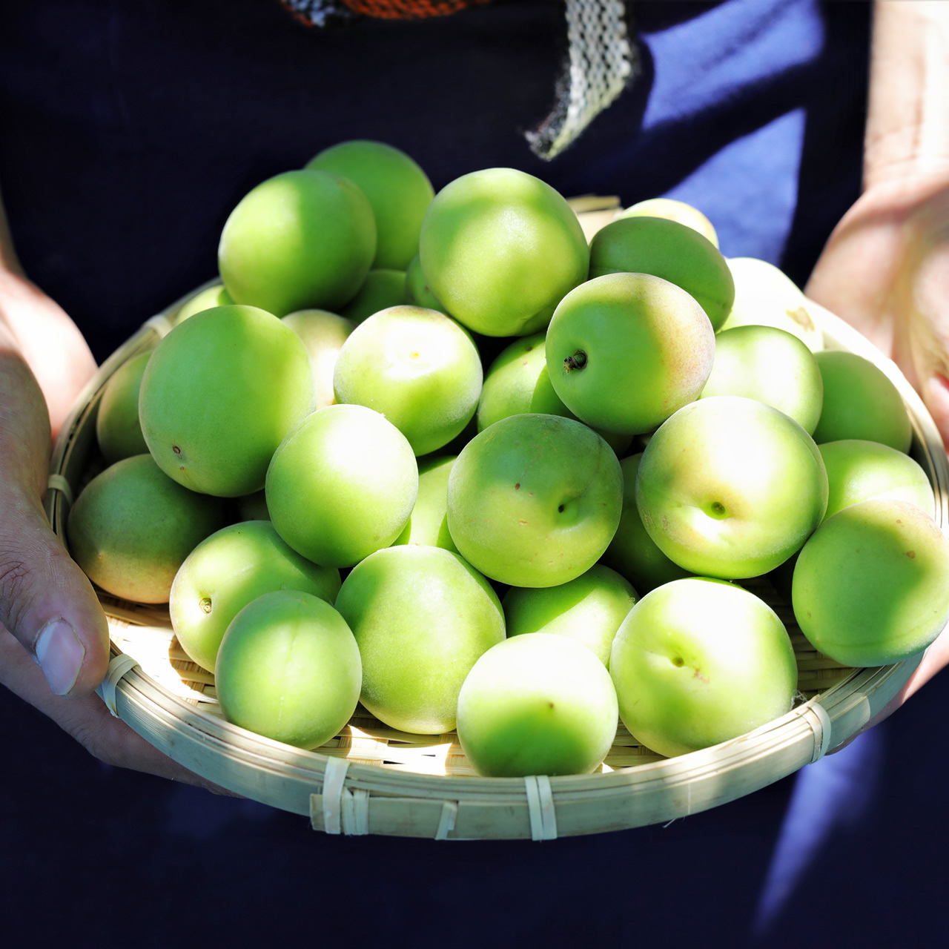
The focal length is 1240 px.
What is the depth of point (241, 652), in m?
0.252
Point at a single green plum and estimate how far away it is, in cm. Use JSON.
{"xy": [700, 666], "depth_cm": 25.3}
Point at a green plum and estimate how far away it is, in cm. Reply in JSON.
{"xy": [224, 399], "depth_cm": 27.9}
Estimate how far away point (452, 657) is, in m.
0.263
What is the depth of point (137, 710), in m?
0.259
